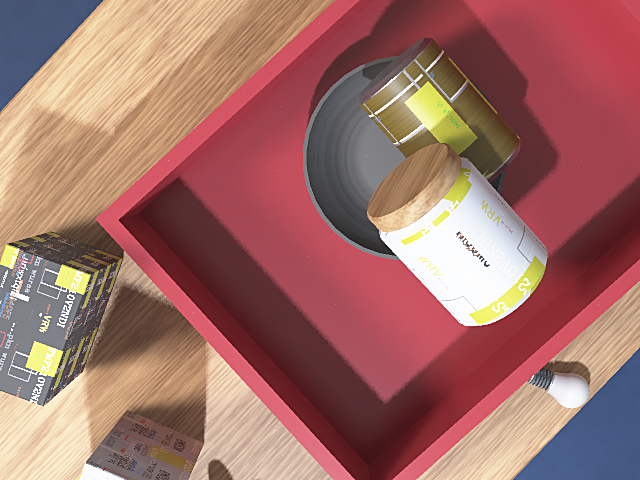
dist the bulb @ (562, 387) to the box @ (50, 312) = 414mm.
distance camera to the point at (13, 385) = 1065mm.
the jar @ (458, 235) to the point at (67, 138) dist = 354mm.
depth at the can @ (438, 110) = 1109mm.
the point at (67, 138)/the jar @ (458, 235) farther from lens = The point at (67, 138).
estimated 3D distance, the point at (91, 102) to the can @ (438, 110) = 294mm.
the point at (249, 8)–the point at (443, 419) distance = 361mm.
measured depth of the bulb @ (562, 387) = 1209mm.
